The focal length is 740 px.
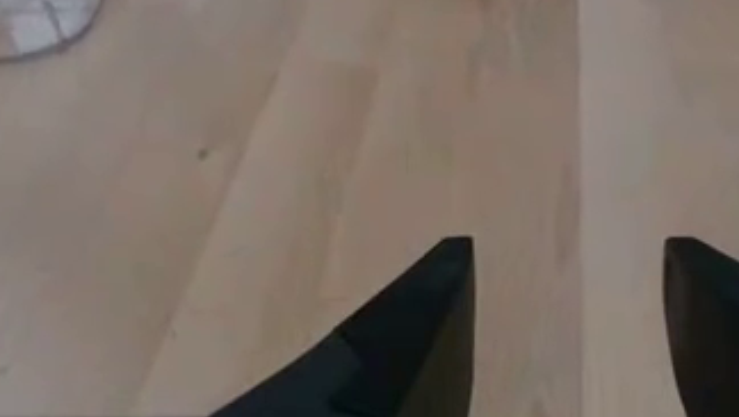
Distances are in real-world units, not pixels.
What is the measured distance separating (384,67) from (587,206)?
112mm

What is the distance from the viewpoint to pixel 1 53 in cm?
35.0

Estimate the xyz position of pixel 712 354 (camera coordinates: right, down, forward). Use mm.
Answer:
(40, 17, 82)

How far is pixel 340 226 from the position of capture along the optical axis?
0.268 meters

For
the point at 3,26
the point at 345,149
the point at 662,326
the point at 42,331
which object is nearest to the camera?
the point at 662,326

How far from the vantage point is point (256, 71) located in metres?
0.327

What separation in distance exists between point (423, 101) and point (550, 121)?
0.054 meters

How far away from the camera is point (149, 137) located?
1.004 feet

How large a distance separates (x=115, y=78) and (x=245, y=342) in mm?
149

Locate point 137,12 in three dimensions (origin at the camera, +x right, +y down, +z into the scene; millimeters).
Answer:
(-107, -93, 363)

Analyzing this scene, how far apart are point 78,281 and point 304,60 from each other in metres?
0.128

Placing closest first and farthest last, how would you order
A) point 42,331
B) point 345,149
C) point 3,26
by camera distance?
point 42,331
point 345,149
point 3,26

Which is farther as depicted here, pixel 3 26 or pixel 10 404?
pixel 3 26

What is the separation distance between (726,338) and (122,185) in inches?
9.84

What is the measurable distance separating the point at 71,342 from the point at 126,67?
13.5 centimetres

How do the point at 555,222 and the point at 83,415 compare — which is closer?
the point at 83,415

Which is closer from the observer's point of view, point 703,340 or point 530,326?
point 703,340

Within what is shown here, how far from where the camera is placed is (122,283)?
0.860 feet

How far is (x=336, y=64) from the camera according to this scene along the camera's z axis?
326 mm

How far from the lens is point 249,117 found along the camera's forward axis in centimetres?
30.9

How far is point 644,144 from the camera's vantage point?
10.95 inches

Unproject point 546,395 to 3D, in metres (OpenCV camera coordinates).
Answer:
(0.053, 0.055, 0.218)

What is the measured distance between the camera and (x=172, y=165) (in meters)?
0.295
